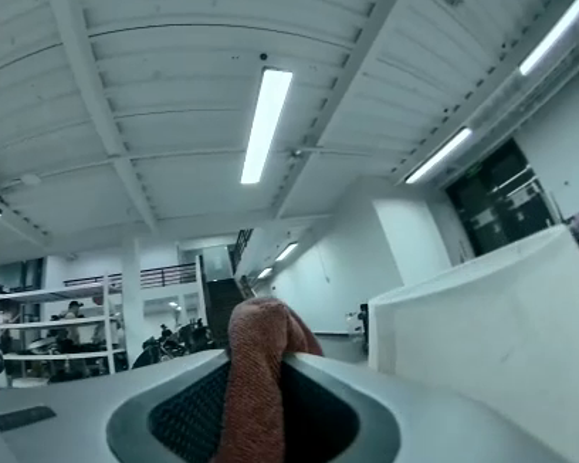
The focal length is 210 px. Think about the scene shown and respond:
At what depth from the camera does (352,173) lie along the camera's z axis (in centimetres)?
335.0

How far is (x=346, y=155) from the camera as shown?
2885 millimetres

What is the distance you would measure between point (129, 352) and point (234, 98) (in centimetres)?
319.2

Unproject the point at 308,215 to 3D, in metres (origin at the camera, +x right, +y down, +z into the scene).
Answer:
(0.364, -0.309, 4.056)

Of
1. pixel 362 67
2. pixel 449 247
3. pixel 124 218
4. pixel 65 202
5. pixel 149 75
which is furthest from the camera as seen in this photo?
pixel 449 247

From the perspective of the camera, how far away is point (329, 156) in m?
2.821

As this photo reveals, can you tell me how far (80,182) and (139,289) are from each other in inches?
64.19

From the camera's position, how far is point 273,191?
325.0cm

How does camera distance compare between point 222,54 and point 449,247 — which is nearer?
point 222,54

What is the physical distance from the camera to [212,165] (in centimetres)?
237.6

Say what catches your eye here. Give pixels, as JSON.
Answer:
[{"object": "cloth", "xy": [246, 443]}]

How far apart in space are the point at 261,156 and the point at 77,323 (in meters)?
2.892

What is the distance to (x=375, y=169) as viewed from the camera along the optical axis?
341.3cm

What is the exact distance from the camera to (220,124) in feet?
6.250

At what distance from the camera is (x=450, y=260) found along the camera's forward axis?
134.04 inches

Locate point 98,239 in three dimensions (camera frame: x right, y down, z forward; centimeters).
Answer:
(-290.9, 8.1, 250.8)

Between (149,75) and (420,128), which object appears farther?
(420,128)

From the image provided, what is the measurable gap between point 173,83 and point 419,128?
3031 mm
